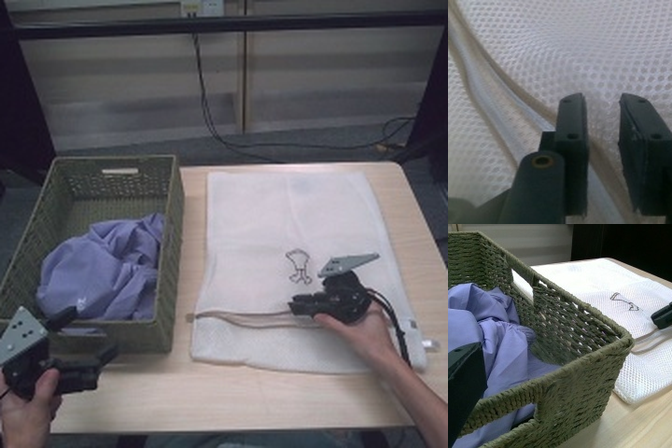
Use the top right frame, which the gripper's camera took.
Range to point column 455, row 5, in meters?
Depth: 0.177 m.
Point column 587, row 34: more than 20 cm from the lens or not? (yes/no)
No.
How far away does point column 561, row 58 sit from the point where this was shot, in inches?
4.8 in from the camera.
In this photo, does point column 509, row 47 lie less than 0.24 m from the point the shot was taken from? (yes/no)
Yes.
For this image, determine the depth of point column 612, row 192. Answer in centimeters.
The camera is 8.8 cm from point column 612, row 192.
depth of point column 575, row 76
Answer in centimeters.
Estimated at 11.2 cm.
